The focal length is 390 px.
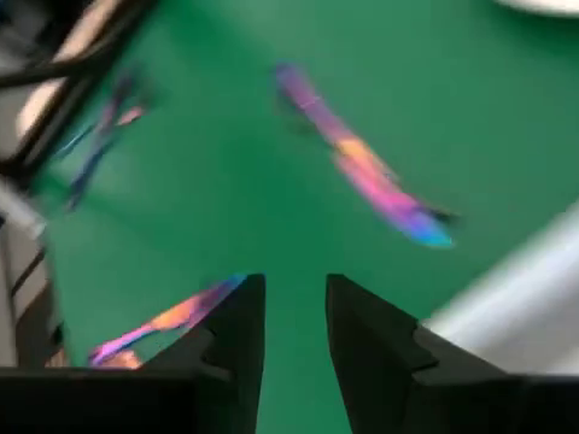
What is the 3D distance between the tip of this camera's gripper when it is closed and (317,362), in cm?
20.1

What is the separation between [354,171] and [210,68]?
0.227 m

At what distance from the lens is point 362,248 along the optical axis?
11.53 inches

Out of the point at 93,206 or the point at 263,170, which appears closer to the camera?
the point at 263,170

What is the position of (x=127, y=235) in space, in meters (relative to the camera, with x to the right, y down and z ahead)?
(-0.189, 0.022, 0.439)

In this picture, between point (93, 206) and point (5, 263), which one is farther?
point (5, 263)

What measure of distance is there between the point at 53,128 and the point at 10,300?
2.142 metres

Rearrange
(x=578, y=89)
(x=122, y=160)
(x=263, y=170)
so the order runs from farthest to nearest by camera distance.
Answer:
1. (x=122, y=160)
2. (x=263, y=170)
3. (x=578, y=89)

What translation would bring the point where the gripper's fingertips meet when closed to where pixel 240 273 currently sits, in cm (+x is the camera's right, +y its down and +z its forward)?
(-4.6, 3.0, 23.4)

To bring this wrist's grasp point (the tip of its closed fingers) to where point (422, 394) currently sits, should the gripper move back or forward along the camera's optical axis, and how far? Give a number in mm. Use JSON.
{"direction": "back", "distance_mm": 53}

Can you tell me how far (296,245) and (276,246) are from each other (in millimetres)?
18

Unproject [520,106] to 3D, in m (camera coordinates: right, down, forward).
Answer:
(0.147, -0.071, 0.261)

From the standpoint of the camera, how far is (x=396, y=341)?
0.224ft

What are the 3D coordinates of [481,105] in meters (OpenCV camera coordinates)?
(0.129, -0.075, 0.274)

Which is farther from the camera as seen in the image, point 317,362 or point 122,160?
point 122,160

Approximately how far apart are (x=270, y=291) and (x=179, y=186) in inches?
6.56

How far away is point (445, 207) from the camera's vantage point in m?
0.269

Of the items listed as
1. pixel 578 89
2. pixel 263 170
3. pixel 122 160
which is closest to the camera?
pixel 578 89

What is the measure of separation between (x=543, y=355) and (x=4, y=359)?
2615 millimetres

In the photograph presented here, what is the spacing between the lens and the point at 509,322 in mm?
230

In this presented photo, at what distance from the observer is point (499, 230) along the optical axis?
25.0cm

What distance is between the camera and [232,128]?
39.3 centimetres

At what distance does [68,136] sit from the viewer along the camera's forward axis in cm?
57.1

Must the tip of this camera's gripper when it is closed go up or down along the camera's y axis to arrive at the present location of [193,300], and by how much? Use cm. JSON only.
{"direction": "down", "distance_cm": 6.0}

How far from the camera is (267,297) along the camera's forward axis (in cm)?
32.4

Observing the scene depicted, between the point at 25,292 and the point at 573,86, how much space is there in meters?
2.561

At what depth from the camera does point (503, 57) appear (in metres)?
0.274
